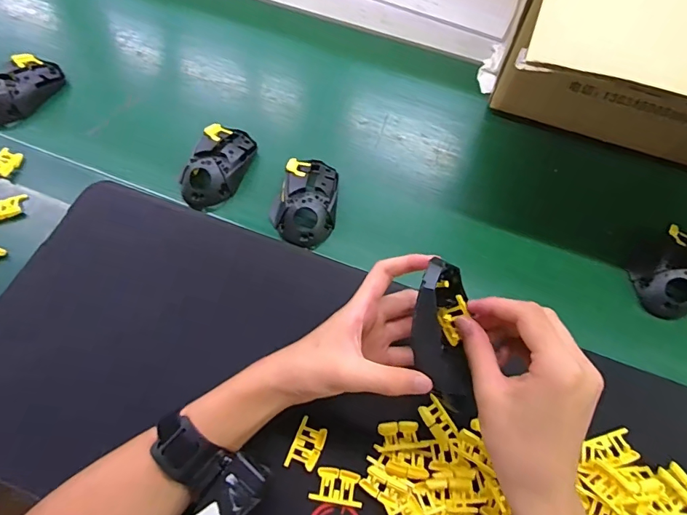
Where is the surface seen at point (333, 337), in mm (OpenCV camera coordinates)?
(-8, 62, 340)

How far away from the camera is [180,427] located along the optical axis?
33.5cm

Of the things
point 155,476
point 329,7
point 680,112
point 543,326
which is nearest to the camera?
point 543,326

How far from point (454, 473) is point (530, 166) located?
423 mm

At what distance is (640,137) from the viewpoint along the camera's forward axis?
54.4 cm

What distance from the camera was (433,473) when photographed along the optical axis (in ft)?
1.229

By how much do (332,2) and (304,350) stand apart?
62.9 centimetres

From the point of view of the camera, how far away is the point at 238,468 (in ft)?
1.072

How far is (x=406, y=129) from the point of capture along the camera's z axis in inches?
23.22

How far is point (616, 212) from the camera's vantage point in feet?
1.758

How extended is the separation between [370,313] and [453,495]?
0.554 feet

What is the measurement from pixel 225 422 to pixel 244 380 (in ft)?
0.112

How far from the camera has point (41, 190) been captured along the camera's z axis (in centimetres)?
52.3

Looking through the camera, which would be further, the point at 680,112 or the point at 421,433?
the point at 680,112

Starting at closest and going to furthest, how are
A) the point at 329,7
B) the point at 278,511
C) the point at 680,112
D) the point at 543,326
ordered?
1. the point at 543,326
2. the point at 278,511
3. the point at 680,112
4. the point at 329,7

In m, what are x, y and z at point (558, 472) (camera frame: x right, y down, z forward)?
(0.135, 0.135, 0.275)

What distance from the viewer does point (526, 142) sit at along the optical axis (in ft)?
2.011

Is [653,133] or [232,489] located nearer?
[232,489]

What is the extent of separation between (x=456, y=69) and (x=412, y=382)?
53.6cm

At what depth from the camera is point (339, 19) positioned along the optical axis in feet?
2.357

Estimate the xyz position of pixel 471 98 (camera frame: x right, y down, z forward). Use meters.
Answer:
(0.185, -0.231, 0.636)

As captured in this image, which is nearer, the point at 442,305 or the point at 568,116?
the point at 442,305

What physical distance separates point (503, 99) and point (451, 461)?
1.469 feet
